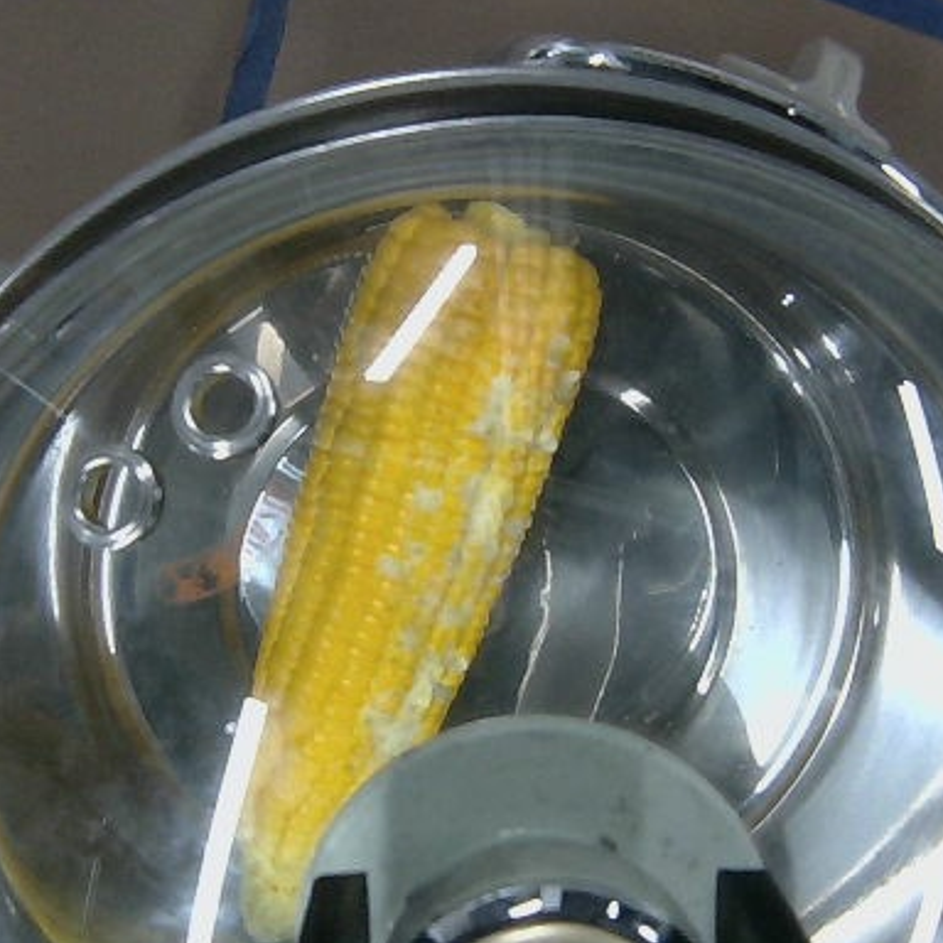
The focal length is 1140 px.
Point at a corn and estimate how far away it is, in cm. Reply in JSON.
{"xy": [470, 327], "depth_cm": 22.5}
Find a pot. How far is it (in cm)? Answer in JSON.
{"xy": [853, 553], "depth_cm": 27.5}
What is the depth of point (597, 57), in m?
0.221
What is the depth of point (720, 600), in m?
0.301
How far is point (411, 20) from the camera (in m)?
0.292
